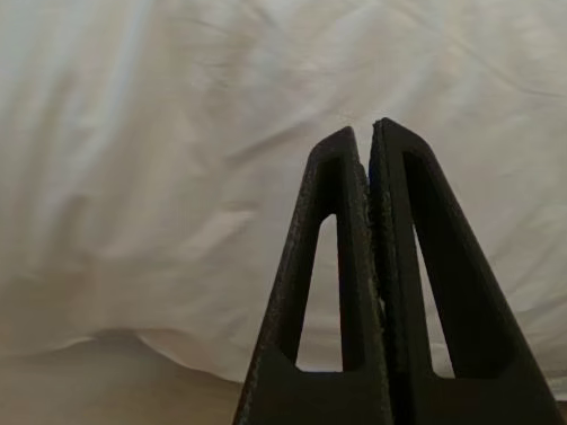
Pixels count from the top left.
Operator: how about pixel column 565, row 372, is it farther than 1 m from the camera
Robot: No.
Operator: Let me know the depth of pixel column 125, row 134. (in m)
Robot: It's roughly 0.481 m from the lens.
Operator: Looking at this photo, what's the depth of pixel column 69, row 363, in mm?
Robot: Roughly 873 mm from the viewpoint.
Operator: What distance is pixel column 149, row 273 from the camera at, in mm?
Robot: The depth is 541 mm.
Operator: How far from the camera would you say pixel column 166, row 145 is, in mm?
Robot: I'd estimate 486 mm.
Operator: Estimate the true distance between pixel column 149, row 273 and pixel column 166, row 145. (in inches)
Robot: Close to 4.2 in.
